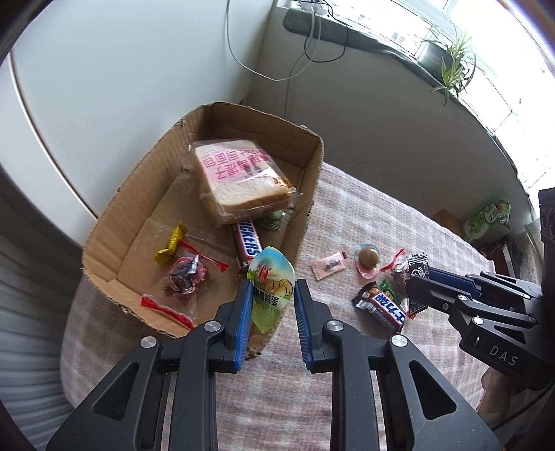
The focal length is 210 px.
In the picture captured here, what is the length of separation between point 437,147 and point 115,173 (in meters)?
0.867

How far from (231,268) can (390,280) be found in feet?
0.662

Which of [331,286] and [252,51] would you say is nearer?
[331,286]

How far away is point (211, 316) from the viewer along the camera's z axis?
0.185m

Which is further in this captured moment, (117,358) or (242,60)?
(242,60)

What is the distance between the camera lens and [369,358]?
6.3cm

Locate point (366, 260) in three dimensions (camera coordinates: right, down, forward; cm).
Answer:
(11.5, 3.7, 24.6)

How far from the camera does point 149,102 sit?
0.657 ft

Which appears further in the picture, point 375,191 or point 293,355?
point 375,191

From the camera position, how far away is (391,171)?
0.710 m

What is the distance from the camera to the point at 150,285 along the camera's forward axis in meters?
0.183

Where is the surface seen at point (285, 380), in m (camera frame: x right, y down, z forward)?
(0.012, 0.149, 0.173)

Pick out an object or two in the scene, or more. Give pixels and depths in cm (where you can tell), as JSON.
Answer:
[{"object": "white cabinet", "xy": [104, 87]}, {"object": "cardboard box", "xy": [139, 180], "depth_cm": 18.0}, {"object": "small chocolate bar", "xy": [382, 305], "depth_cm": 21.5}, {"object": "green-and-white egg snack packet", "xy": [271, 288], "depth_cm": 11.0}, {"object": "pink candy", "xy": [330, 265], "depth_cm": 23.8}]

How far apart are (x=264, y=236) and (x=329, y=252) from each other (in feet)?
0.268

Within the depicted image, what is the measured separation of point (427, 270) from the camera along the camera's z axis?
0.453ft

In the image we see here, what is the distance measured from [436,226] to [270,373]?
1.292 feet

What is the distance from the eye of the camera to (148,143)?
24.0 cm

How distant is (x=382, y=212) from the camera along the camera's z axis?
304 millimetres
